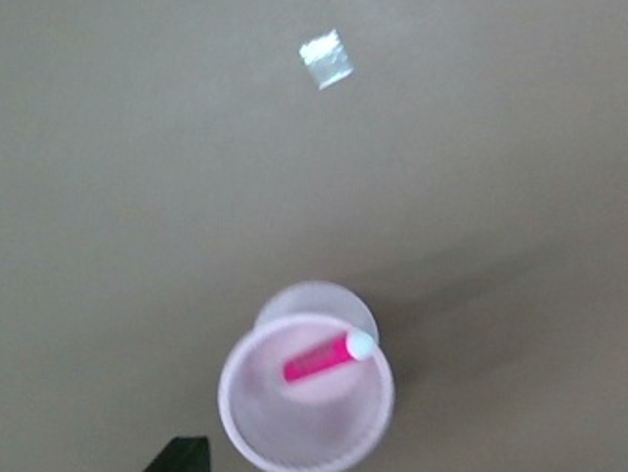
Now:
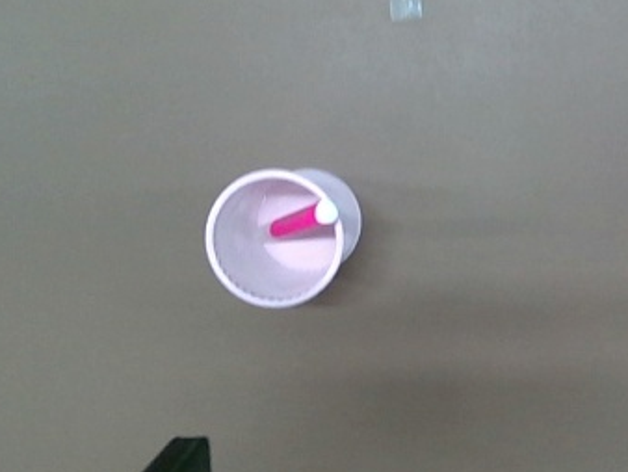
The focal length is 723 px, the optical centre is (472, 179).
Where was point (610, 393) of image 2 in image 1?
out of view
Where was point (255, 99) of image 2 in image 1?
[199, 234]
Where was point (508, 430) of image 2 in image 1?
[607, 462]
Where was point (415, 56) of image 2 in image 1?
[362, 117]
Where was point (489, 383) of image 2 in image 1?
[571, 425]
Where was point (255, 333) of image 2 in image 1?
out of view
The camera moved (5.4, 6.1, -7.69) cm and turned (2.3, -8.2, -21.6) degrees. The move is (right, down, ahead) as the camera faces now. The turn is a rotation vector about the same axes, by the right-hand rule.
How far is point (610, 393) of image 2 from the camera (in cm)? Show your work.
In image 1: out of view, so can't triangulate
Estimated depth ≈ 57.7 cm
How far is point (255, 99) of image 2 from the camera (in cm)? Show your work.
In image 1: (199, 234)
Lens distortion: small
Without the rotation = (199, 234) rotated by (-2.3, 8.2, 21.6) degrees = (303, 178)
Parallax in y = 178 − 99 = 79 px
Pixels from centre = 178 − 179 = -1 px
Depth = (focal length × move down − pixels from centre × move ahead) / parallax = (723 × 6.1 − (-1) × (-7.69)) / 79 = (4410.3 − 7.69) / 79 = 4402.61 / 79 = 55.7 cm
